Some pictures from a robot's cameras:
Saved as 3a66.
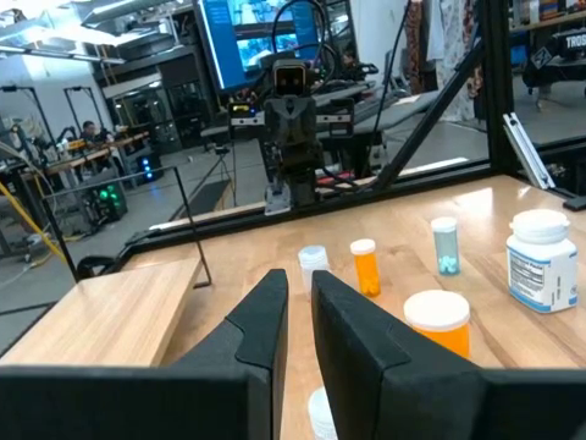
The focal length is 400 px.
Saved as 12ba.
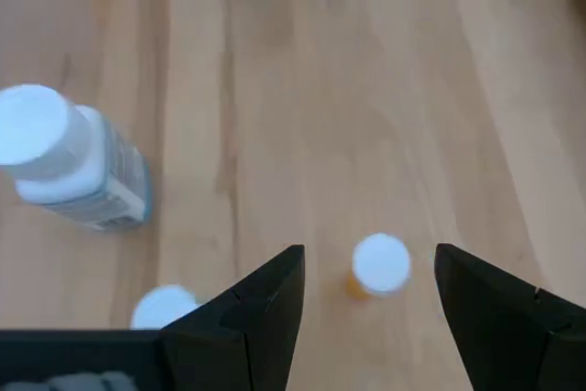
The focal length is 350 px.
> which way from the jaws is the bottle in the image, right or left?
left
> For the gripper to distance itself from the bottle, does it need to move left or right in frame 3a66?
left
